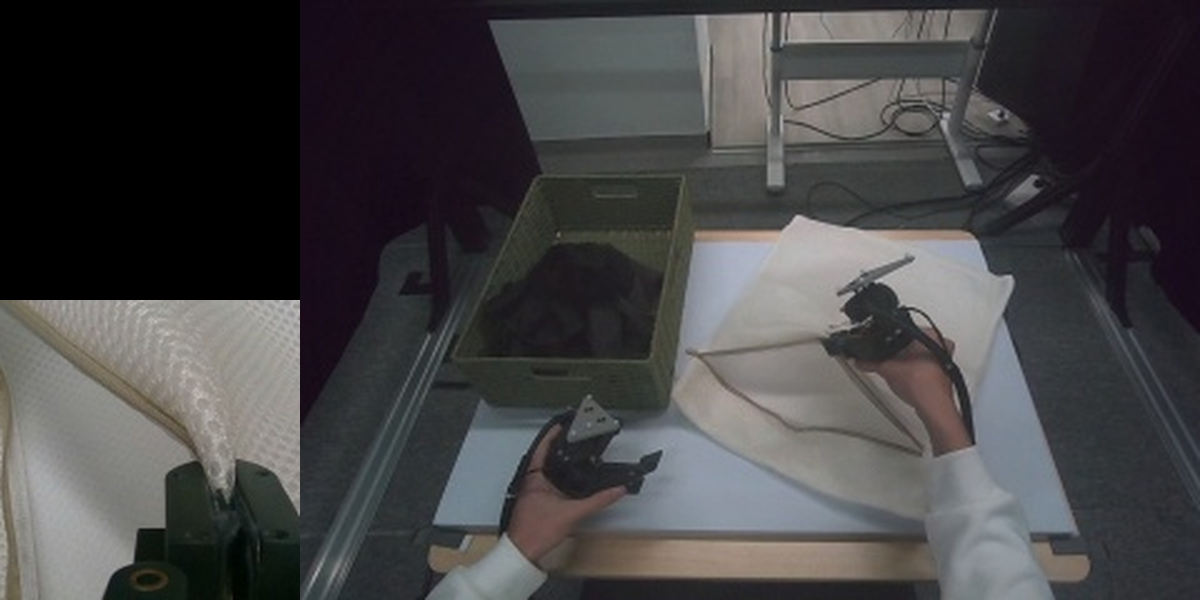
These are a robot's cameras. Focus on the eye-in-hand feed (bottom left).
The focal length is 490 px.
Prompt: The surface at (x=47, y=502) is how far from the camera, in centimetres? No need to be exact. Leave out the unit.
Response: 21

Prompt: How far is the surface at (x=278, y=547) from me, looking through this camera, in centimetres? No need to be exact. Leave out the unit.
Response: 8

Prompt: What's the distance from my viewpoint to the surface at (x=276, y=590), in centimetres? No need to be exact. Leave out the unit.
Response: 8

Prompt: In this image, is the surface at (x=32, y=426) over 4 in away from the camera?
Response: Yes

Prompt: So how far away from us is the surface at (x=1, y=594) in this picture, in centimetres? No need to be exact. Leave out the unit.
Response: 20

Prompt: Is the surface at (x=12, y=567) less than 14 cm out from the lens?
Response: No

